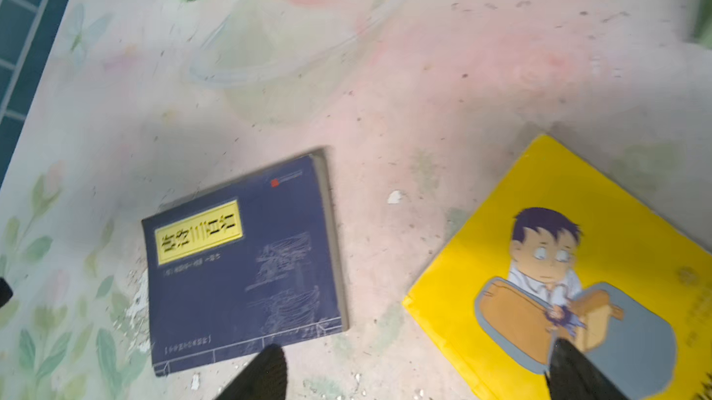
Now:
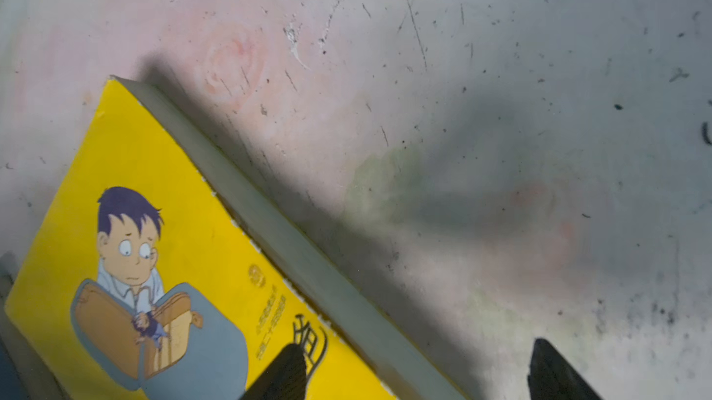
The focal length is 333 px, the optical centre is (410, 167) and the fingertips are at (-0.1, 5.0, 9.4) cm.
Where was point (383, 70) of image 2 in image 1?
[660, 95]
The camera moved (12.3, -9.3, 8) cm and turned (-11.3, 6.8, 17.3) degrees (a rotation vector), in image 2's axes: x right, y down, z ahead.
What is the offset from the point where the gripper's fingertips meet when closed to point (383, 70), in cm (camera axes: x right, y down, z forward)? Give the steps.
Match in image 1: (660, 95)
Lens distortion: small
Corrected for the turn = (660, 95) rotated by (11.3, -6.8, -17.3) degrees = (579, -37)
Shift in x = 579 - 383 = 196 px
Pixels from centre = 579 - 410 = 169 px
Depth = (focal length × move right - pixels from centre × move ahead) / shift = (333 × 12.3 - 169 × 8) / 196 = (4095.9 - 1352) / 196 = 2743.9 / 196 = 14.0 cm
Right of the camera ≈ -1.1 cm
Down from the camera ≈ -3.8 cm
From the fingertips = (right, down, depth) - fingertips = (-1.1, -3.8, 14.0) - (-0.1, 5.0, 9.4) = (-1.0, -8.8, 4.6) cm
Between the fingers? no
